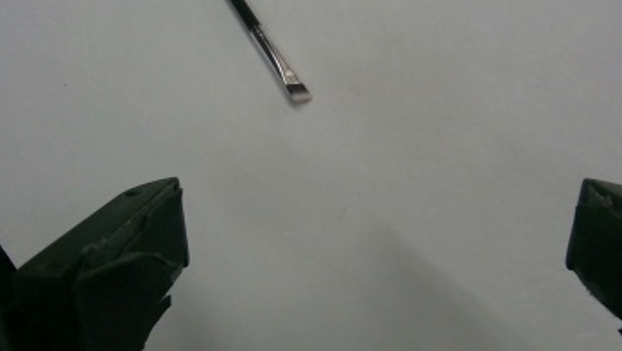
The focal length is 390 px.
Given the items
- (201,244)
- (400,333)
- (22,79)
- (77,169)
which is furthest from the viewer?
(22,79)

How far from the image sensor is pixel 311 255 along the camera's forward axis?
0.156 metres

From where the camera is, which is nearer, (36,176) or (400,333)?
(400,333)

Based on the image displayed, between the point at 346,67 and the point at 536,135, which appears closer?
the point at 536,135

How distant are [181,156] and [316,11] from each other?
10.2cm

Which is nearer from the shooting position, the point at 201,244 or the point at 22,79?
the point at 201,244

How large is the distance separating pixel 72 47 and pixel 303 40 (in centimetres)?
12.4

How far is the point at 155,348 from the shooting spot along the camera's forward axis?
0.150m

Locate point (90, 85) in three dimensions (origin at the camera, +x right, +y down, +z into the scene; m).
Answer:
(-0.110, -0.046, 0.203)

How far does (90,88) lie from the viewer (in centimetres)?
20.2

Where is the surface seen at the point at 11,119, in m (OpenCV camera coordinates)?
(-0.146, -0.028, 0.200)

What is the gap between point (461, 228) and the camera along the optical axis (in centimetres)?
15.3

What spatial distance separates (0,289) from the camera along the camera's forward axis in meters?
0.168

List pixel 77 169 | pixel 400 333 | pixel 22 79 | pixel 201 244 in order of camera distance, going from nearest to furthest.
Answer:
1. pixel 400 333
2. pixel 201 244
3. pixel 77 169
4. pixel 22 79

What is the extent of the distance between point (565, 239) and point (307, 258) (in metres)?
0.102

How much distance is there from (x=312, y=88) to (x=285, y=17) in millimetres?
48

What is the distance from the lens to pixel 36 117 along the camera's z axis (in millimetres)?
199

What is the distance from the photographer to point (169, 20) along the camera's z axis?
0.214 m

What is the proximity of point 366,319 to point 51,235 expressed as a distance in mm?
137

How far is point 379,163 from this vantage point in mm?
168

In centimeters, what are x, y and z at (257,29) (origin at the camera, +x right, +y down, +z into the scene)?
(-2.7, -7.5, 20.2)

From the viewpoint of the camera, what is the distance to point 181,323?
152mm

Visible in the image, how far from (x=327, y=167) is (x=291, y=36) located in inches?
3.00
